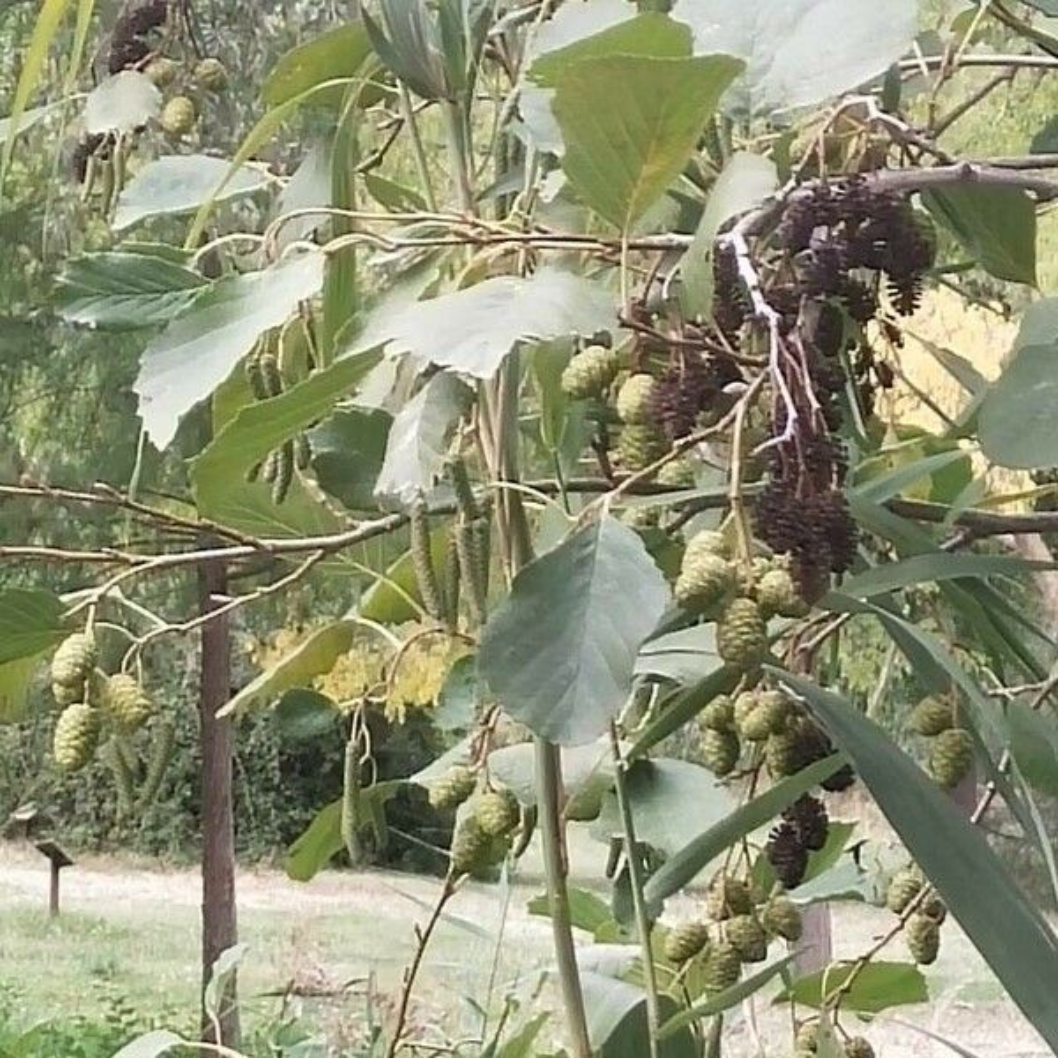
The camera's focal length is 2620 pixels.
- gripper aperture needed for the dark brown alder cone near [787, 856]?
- Side to side, the width of the dark brown alder cone near [787, 856] is about 1.2 cm.
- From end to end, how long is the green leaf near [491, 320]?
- Lengthwise, the green leaf near [491, 320] comes in at around 6.5 cm.
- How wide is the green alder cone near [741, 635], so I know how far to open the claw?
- Measured across, the green alder cone near [741, 635] comes to 1.2 cm.
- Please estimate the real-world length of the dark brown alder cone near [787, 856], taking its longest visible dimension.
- The object referred to as the dark brown alder cone near [787, 856] is roughly 2.0 cm long.
